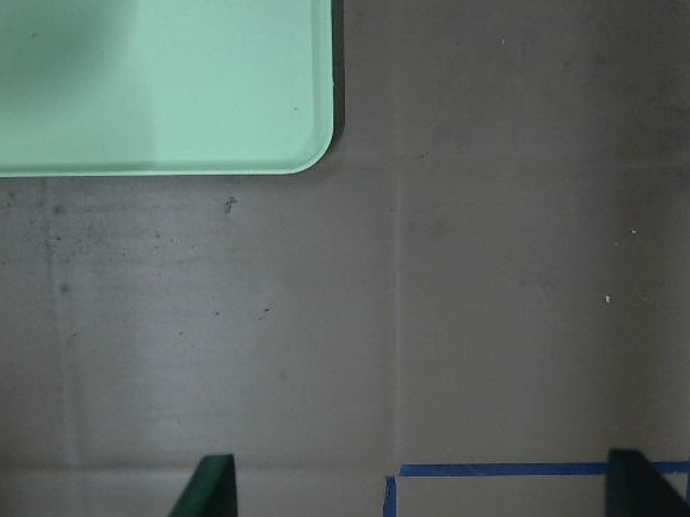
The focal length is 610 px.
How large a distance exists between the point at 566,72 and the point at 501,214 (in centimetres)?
10.7

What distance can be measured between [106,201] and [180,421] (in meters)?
0.173

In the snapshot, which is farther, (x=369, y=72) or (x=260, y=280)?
(x=260, y=280)

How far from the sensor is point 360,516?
479mm

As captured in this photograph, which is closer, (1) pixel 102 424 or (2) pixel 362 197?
(2) pixel 362 197

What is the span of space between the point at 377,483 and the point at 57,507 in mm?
250

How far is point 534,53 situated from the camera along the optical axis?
0.412 m

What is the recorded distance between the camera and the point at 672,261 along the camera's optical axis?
0.433 m

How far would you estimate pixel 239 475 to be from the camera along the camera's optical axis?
476 millimetres

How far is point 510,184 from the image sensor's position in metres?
0.429

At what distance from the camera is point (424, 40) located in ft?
1.357

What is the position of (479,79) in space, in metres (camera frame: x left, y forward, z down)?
(-0.093, 0.417, -0.124)

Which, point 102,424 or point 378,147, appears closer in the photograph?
point 378,147

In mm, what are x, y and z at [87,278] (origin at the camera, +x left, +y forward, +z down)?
(187, 452, 15)

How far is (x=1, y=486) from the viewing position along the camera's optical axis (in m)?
0.485

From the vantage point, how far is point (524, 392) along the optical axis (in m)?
0.456

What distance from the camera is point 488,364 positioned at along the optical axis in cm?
45.3

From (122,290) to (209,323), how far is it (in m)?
0.067

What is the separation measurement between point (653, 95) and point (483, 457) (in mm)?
293

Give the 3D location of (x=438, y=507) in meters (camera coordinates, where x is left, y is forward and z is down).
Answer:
(-0.073, 0.475, 0.194)

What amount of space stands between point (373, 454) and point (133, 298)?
0.215 meters
